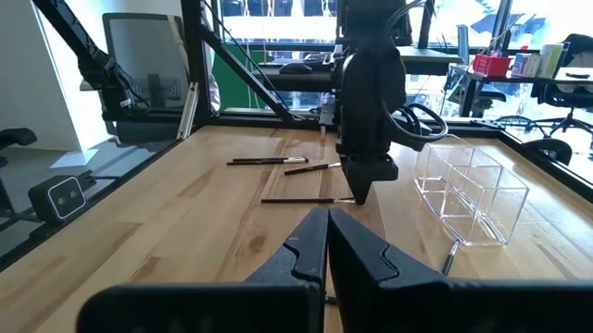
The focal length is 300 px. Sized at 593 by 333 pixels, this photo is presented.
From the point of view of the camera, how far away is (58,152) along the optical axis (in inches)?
101.78

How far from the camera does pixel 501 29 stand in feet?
9.47

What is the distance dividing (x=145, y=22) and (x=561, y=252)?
207.7 centimetres

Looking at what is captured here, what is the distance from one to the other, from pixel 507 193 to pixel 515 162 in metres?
0.15

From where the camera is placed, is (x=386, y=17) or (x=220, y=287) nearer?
(x=220, y=287)

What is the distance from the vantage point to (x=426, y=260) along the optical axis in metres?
0.33

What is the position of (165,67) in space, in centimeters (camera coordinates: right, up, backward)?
(-84.8, 61.2, -185.3)

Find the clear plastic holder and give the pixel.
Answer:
(473, 196)

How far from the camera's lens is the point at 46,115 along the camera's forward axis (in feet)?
8.05

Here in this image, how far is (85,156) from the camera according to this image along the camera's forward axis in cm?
252.0

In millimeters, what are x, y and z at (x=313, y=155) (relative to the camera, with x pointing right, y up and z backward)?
(21, 22, -590)

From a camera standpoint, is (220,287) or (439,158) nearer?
(220,287)

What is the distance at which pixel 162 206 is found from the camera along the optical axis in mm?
414

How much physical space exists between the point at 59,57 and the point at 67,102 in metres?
0.34

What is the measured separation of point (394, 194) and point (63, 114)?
2925 millimetres

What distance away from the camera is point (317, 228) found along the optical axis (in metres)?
0.09

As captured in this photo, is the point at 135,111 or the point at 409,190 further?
the point at 135,111

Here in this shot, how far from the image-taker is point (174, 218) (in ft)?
1.28
